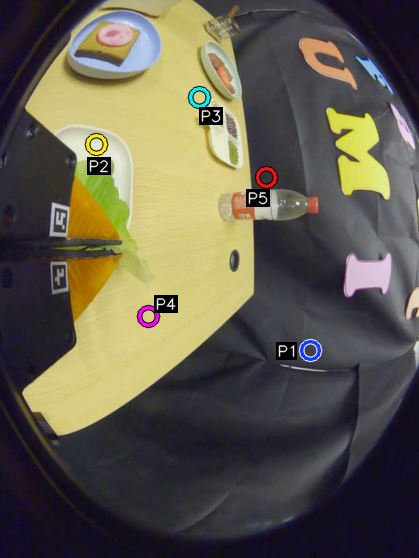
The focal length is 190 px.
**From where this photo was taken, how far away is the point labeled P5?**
about 61.8 centimetres

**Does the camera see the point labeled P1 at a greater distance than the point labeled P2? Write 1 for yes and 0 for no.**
1

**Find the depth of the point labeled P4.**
about 26.4 centimetres

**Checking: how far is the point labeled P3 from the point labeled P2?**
about 31.0 centimetres

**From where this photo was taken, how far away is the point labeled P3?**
about 28.1 centimetres

